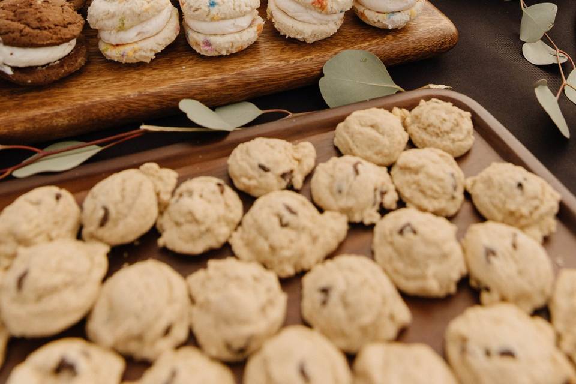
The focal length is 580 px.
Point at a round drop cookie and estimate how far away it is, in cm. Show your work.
Position in the image: (287, 233)
Endpoints: (230, 237), (347, 230)
Apparent size = √((347 - 230)² + (237 - 230)²) = 117 px
Real size ≈ 5.7 cm
Distance = focal length · real size / apparent size = 580 · 5.7 / 117 = 28.3 cm
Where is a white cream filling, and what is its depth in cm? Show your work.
Position in the image: (138, 29)
Endpoints: (103, 41), (171, 14)
Apparent size = √((171 - 103)² + (41 - 14)²) = 73 px
Real size ≈ 4.6 cm
Distance = focal length · real size / apparent size = 580 · 4.6 / 73 = 36.5 cm
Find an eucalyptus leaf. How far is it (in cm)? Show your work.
Position in the image: (59, 159)
Endpoints: (12, 174), (102, 147)
Apparent size = √((102 - 12)² + (174 - 147)²) = 94 px
Real size ≈ 5.0 cm
Distance = focal length · real size / apparent size = 580 · 5.0 / 94 = 30.9 cm
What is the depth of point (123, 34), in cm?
36.1
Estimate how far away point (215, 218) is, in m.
0.29
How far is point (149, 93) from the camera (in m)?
0.35
